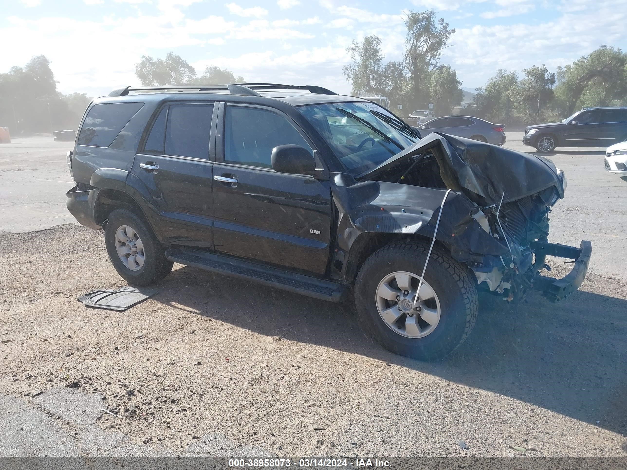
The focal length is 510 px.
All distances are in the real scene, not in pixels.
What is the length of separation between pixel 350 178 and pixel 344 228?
39 cm

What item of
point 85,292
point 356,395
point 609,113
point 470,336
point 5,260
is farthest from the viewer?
point 609,113

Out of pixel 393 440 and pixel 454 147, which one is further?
pixel 454 147

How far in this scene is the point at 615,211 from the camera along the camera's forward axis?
27.4ft

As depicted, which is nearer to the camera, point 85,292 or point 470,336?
point 470,336

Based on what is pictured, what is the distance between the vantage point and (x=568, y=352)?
12.6ft

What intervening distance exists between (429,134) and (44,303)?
4.17 metres

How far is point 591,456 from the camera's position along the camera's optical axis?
270 centimetres

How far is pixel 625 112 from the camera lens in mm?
17281

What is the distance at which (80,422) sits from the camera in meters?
3.21

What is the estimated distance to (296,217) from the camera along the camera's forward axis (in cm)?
413

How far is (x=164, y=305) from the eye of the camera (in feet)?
16.8

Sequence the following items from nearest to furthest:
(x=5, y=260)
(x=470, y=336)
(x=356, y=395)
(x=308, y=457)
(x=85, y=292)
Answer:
(x=308, y=457)
(x=356, y=395)
(x=470, y=336)
(x=85, y=292)
(x=5, y=260)

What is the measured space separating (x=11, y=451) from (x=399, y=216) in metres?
2.83

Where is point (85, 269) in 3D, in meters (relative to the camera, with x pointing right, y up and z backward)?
(-2.85, -0.43, -6.31)

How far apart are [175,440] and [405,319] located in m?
1.80

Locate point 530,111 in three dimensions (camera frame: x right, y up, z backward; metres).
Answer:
(16.85, 9.55, -39.16)

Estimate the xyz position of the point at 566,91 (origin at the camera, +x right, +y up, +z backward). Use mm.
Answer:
(18696, 10623, -37406)

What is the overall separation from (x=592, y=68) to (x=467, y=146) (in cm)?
3937

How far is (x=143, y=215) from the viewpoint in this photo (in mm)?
5270

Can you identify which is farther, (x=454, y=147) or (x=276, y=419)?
(x=454, y=147)

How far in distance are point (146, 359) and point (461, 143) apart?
2997 millimetres

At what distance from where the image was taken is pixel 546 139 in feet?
59.4
